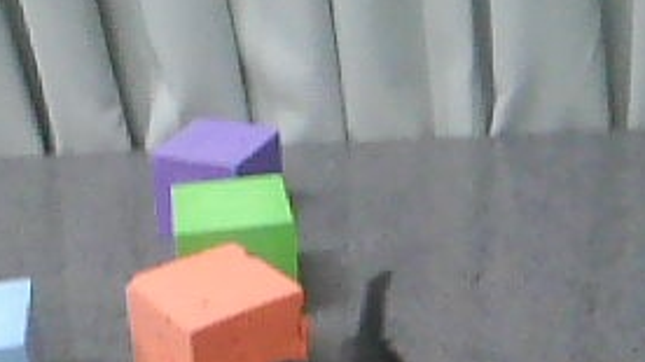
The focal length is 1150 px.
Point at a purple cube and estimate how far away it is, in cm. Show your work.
Location: (211, 148)
Edge pixels: (156, 192), (272, 126)
Apparent size = √((272 − 156)² + (192 − 126)²) = 133 px
Real size ≈ 8.2 cm
Distance from the camera = focal length × real size ÷ apparent size = 1150 × 8.2 ÷ 133 = 70.9 cm
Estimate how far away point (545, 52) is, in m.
0.822
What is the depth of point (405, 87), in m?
0.840
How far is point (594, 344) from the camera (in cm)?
57.7
